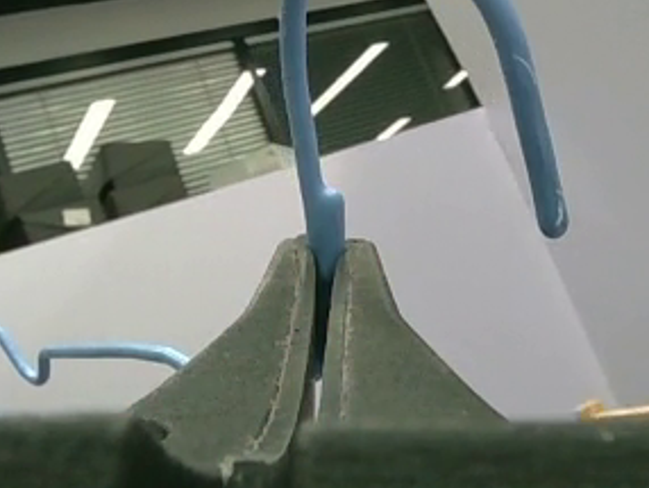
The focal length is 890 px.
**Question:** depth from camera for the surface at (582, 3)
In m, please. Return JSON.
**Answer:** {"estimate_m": 0.912}

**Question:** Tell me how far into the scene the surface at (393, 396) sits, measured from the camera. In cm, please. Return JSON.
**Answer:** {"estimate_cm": 8.6}

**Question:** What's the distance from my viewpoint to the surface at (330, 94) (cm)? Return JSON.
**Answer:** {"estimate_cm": 329.7}

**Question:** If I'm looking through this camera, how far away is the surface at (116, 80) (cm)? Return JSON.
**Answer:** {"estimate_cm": 287.6}

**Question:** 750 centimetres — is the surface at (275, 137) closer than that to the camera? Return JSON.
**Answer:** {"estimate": true}

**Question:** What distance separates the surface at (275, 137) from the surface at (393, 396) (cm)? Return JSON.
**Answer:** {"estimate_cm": 299.3}

